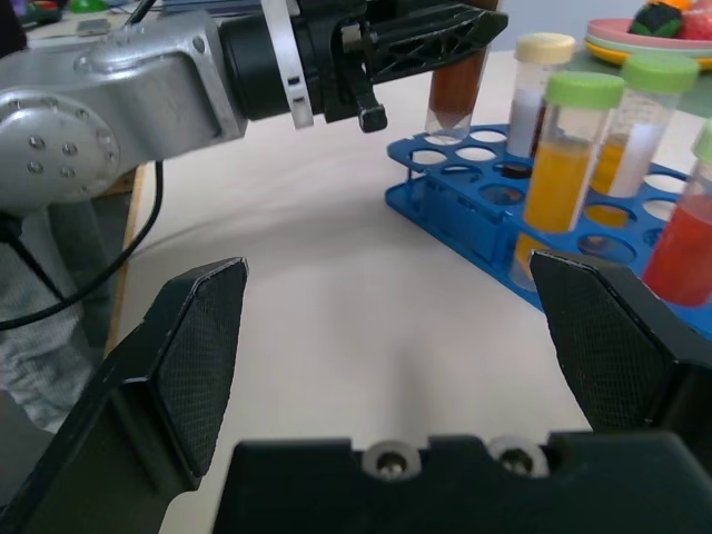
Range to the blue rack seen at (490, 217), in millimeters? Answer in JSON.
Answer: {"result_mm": 256}
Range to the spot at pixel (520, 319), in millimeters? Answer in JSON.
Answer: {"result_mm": 236}
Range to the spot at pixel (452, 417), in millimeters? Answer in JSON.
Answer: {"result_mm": 193}
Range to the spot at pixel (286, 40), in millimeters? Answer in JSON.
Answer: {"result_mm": 191}
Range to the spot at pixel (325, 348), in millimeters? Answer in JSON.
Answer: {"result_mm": 226}
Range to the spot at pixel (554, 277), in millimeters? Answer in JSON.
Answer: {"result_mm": 92}
